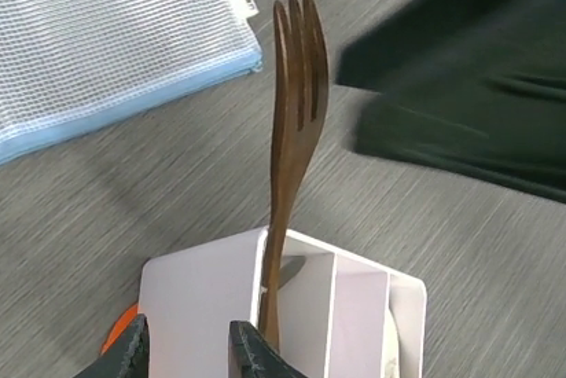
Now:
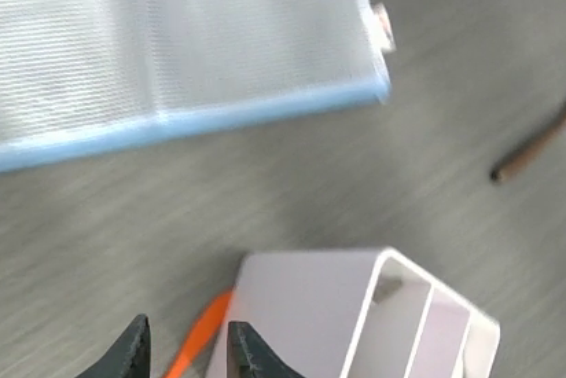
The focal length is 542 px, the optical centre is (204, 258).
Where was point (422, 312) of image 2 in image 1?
[330, 283]
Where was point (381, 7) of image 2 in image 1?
out of view
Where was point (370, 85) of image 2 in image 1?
[240, 57]
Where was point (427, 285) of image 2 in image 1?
[330, 255]
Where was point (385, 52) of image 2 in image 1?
[248, 18]
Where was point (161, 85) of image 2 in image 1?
[6, 96]
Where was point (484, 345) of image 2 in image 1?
[410, 303]
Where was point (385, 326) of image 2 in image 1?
[297, 307]
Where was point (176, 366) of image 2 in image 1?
out of view
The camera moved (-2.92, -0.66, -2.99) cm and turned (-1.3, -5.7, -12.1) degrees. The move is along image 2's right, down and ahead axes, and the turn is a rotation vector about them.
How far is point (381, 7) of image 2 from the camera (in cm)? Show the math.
Match in image 1: out of view, so can't triangulate
Depth ≈ 36.4 cm
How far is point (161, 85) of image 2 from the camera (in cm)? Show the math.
Match in image 1: (6, 96)
Lens distortion: small
Without the rotation = (6, 96) rotated by (1.3, 5.7, 12.1) degrees = (102, 56)
Disparity in x = 102 − 161 = -59 px
Pixels from centre = 102 − 204 = -102 px
Depth = (focal length × move right − pixels from centre × move ahead) / disparity = (542 × (-2.92) − (-102) × (-2.99)) / (-59) = (-1582.64 − 304.98) / (-59) = -1887.62 / (-59) = 32.0 cm
